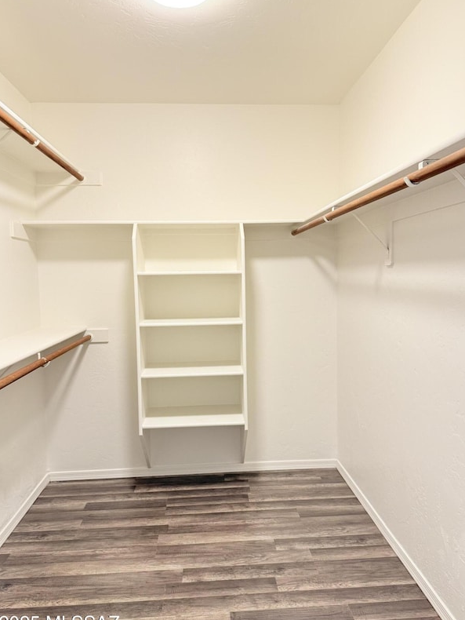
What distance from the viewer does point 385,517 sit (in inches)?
87.2

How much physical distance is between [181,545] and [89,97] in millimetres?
2652

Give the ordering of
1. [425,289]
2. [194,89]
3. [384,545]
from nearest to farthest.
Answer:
1. [425,289]
2. [384,545]
3. [194,89]

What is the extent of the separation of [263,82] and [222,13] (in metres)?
0.69

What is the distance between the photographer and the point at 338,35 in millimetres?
2066

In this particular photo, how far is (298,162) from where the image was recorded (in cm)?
292

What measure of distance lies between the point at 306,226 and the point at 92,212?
1391 mm

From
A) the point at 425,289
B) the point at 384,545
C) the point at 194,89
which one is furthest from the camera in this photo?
the point at 194,89

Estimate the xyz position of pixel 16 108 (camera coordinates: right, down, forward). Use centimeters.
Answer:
(-127, -118, 256)

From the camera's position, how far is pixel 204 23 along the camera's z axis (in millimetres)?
1951

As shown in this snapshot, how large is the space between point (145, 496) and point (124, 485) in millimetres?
226

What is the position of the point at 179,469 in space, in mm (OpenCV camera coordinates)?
(-372, 1114, 2974)

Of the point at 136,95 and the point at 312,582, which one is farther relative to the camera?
the point at 136,95

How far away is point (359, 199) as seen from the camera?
1.73 meters

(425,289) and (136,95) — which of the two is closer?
(425,289)

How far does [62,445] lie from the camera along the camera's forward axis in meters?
2.91

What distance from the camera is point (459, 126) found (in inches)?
61.9

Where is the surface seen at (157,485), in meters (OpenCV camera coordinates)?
(-0.50, 1.17, 2.84)

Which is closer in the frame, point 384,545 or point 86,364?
point 384,545

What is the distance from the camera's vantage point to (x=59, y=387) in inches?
113

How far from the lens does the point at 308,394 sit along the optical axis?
9.88 feet

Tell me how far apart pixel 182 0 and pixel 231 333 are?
1851 mm

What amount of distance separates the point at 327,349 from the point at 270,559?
1.41m
